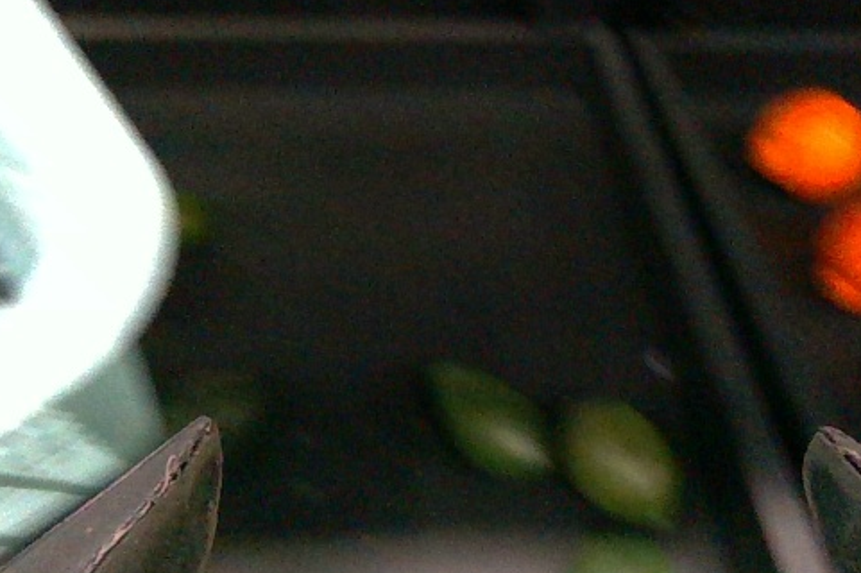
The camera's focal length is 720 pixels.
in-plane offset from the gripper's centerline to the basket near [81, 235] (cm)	left 9.2; up 0.0
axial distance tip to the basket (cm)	6.9
